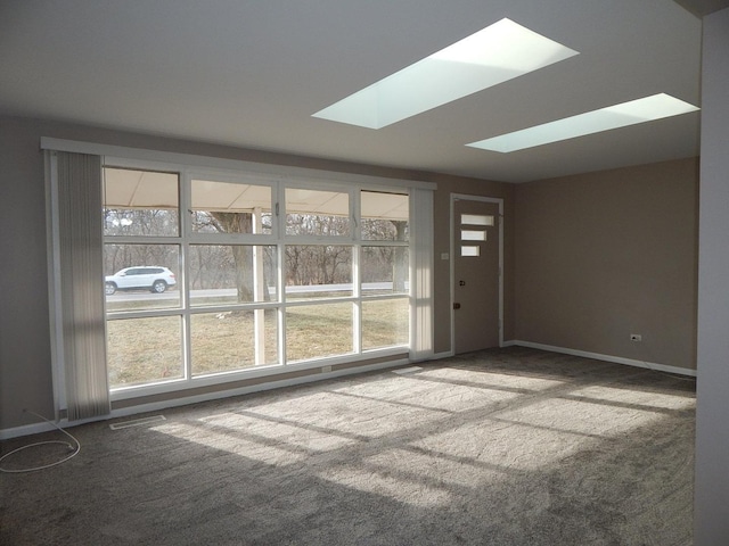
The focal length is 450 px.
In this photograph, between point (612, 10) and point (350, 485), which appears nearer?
point (612, 10)

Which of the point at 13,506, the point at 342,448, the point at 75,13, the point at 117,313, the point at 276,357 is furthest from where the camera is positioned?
the point at 276,357

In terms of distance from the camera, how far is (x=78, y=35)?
2211 millimetres

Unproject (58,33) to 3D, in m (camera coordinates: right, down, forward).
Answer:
(-1.49, -1.17, 2.19)

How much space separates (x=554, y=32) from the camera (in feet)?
7.29

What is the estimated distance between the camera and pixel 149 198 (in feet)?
13.7

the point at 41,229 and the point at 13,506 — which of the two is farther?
the point at 41,229

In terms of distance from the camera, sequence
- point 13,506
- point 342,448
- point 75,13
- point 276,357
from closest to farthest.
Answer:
point 75,13 < point 13,506 < point 342,448 < point 276,357

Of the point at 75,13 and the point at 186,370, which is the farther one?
the point at 186,370

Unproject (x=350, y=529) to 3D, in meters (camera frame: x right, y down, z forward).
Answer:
(-0.07, 1.31, 2.30)

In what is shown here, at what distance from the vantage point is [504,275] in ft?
22.5

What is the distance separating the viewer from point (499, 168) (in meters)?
5.73

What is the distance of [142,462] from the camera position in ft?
10.1

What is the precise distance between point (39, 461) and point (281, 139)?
315cm

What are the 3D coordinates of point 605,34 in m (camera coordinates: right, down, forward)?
(1.19, -1.18, 2.23)

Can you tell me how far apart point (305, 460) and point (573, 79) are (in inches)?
120

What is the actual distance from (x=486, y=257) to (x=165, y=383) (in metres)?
4.58

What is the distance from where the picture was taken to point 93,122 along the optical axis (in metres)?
3.64

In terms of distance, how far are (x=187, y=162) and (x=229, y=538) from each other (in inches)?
127

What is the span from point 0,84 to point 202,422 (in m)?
2.79

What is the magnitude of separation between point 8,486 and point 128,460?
0.66 m

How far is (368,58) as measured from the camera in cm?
251

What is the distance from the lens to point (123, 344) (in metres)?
4.07
